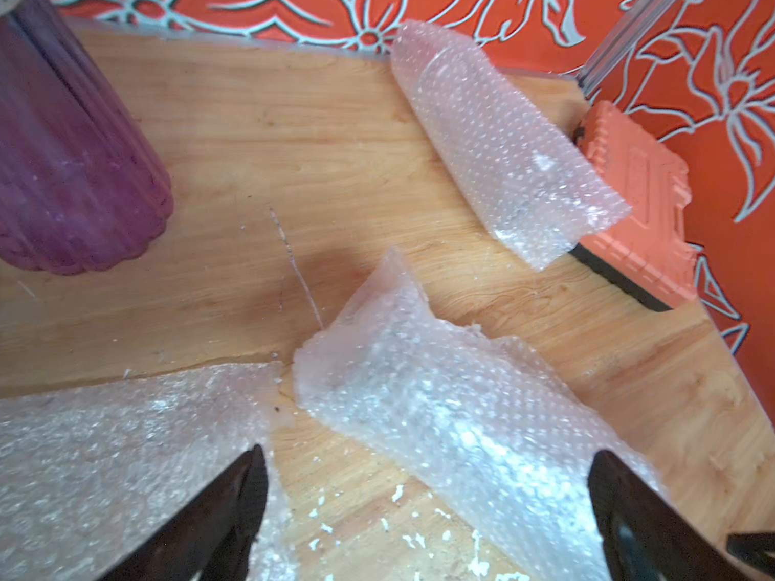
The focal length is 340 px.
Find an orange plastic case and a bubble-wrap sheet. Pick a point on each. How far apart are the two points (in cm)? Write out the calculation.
Orange plastic case: at (645, 249), depth: about 42.3 cm
Bubble-wrap sheet: at (539, 198), depth: about 32.4 cm
Offset in the image plane: about 16.6 cm
Depth offset = 42.3 - 32.4 = 9.9 cm
Straight-line distance = sqrt(offset in the image plane^2 + depth offset^2) = sqrt(16.6^2 + 9.9^2) = 19.3 cm
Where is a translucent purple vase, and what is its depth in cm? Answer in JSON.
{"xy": [52, 181], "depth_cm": 17.1}
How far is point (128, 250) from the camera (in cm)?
23.3
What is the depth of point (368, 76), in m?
0.422
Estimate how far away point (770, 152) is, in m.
0.495
